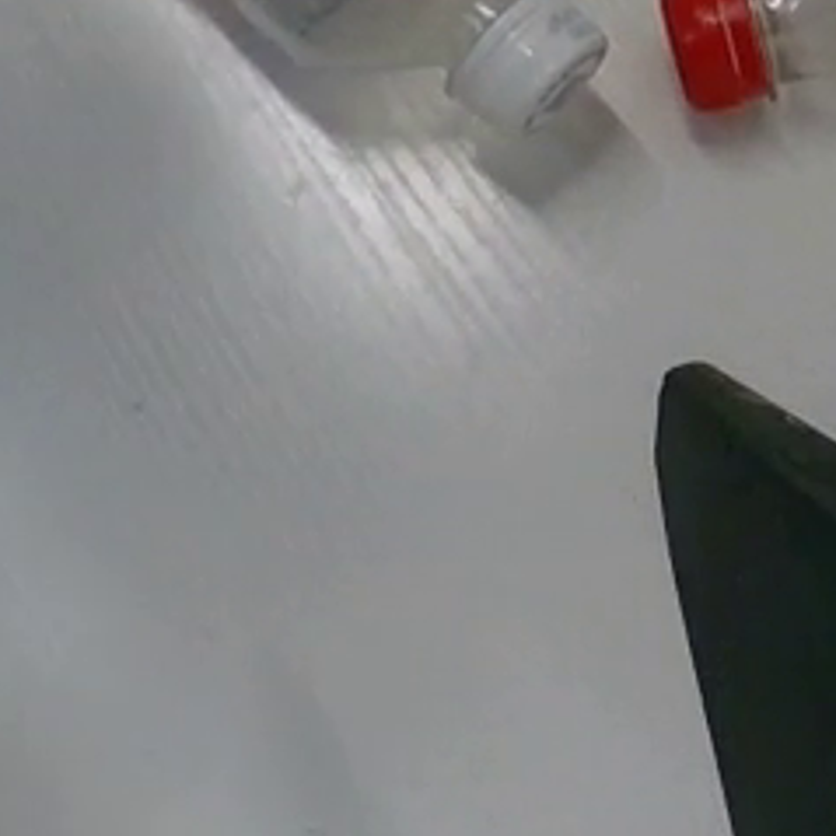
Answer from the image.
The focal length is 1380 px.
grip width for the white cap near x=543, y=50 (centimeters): 2.8
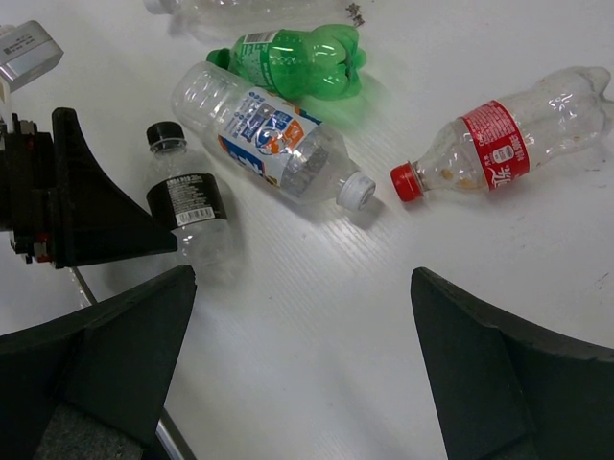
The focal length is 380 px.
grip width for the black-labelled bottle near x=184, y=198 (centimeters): 5.7
